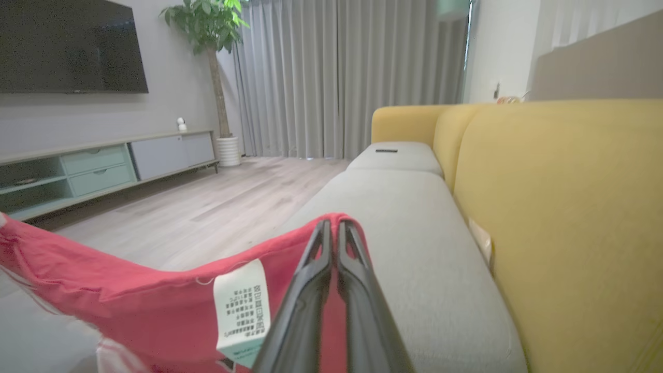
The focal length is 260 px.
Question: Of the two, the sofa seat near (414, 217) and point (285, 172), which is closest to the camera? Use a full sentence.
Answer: Of point (285, 172) and the sofa seat near (414, 217), the one nearer the lens is the sofa seat near (414, 217).

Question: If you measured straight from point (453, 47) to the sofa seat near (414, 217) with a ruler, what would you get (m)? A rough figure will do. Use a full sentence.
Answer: Point (453, 47) and the sofa seat near (414, 217) are 3.1 meters apart.

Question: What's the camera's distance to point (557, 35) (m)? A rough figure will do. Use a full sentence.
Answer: The distance between the lens and point (557, 35) is 1.1 meters.

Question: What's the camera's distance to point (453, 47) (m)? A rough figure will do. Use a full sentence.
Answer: From the lens, point (453, 47) is about 2.9 meters away.

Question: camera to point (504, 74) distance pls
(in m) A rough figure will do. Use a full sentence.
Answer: The depth of point (504, 74) is 1.6 meters.

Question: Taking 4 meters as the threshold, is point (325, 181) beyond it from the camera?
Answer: No

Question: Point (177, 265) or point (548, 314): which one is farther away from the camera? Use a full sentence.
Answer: Depth comparison of point (177, 265) and point (548, 314): the farther is point (177, 265).

